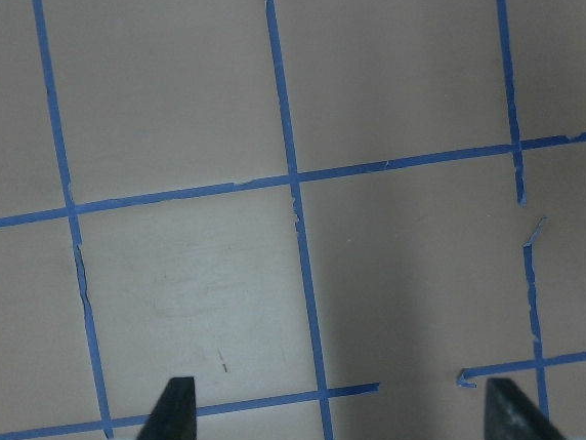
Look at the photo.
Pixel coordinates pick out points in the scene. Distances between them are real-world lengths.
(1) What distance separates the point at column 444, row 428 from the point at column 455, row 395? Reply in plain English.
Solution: The point at column 444, row 428 and the point at column 455, row 395 sit about 39mm from each other.
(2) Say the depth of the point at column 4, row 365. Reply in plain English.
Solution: The camera is separated from the point at column 4, row 365 by 523mm.
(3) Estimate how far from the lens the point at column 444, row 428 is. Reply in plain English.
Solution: From where the picture was taken, the point at column 444, row 428 is about 528mm away.
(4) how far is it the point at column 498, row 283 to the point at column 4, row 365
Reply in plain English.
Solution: Between the point at column 498, row 283 and the point at column 4, row 365, the distance is 547mm.
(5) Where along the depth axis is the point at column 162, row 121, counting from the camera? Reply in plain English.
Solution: The depth of the point at column 162, row 121 is 504mm.
